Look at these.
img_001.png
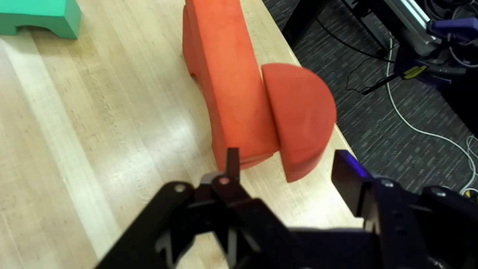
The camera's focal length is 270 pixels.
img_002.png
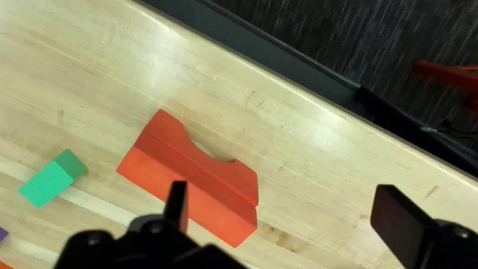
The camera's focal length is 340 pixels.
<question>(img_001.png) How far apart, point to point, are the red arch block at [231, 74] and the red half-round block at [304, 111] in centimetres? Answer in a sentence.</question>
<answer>The red half-round block at [304, 111] lies at a distance from the red arch block at [231, 74] of about 5.8 centimeters.</answer>
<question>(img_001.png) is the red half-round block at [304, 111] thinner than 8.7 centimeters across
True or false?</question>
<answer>true</answer>
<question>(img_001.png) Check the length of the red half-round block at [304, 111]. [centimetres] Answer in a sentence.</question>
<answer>The overall length of the red half-round block at [304, 111] works out to 7.5 centimeters.</answer>
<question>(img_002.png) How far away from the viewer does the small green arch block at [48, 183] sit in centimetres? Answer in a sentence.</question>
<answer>The small green arch block at [48, 183] is at a depth of 43.0 centimeters.</answer>
